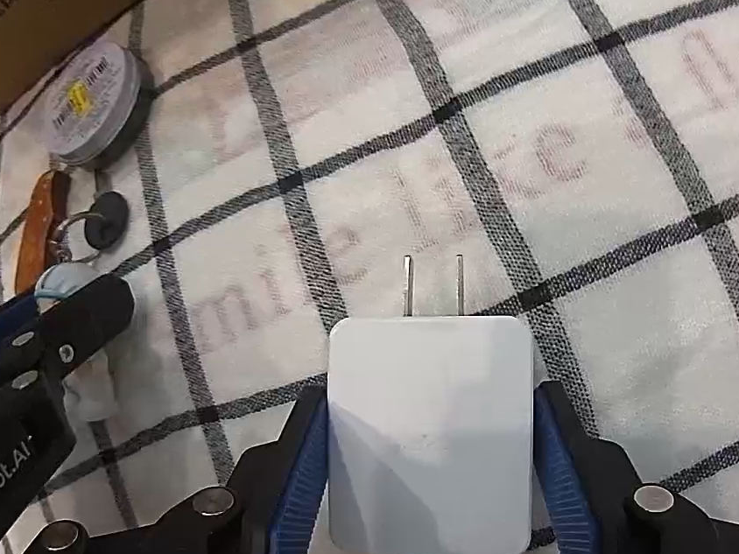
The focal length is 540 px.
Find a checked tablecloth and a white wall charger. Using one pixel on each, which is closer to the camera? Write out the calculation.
Checked tablecloth: at (727, 146), depth ≈ 13.1 cm
White wall charger: at (430, 438), depth ≈ 11.0 cm
Comparison: 11.0 < 13.1
Answer: white wall charger
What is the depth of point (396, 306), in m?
0.144
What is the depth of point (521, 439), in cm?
10.8
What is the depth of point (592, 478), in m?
0.085
